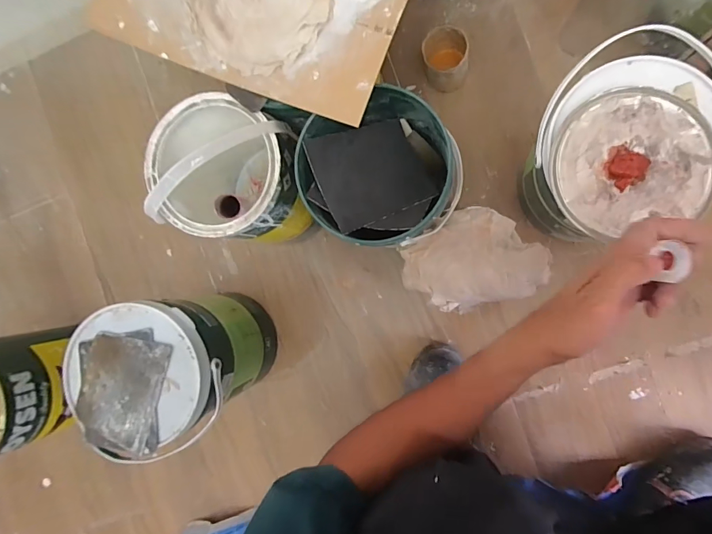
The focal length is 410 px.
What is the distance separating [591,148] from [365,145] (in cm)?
24.5

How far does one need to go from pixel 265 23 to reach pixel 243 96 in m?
0.079

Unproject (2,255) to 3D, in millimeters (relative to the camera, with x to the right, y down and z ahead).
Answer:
(-617, -20, 798)

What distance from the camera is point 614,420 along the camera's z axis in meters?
0.559

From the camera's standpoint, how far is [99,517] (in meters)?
0.742

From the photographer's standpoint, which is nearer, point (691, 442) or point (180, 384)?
point (180, 384)

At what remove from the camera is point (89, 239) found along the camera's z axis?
2.453ft

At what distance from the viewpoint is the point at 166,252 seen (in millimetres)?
718

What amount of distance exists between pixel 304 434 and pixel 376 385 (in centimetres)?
14.3

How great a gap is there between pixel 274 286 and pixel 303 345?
10.5cm

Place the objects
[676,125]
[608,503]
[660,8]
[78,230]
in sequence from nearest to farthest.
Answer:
[676,125] → [660,8] → [608,503] → [78,230]

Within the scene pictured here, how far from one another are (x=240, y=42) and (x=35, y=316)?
0.618 metres

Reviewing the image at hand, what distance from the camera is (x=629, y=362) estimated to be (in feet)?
1.821

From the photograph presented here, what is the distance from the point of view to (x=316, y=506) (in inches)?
13.00

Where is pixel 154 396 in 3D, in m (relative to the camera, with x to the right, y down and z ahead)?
(-0.222, 0.145, 0.486)

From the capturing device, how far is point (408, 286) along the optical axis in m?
0.542

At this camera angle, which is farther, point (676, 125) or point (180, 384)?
point (180, 384)

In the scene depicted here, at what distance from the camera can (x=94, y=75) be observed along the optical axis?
734mm

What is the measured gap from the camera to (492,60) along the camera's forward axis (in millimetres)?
588

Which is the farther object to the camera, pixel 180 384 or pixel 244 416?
pixel 244 416

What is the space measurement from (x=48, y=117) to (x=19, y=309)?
1.105ft

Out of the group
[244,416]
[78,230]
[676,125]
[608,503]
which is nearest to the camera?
[676,125]

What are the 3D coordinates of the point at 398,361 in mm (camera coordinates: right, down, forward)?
(70, 150, 647)
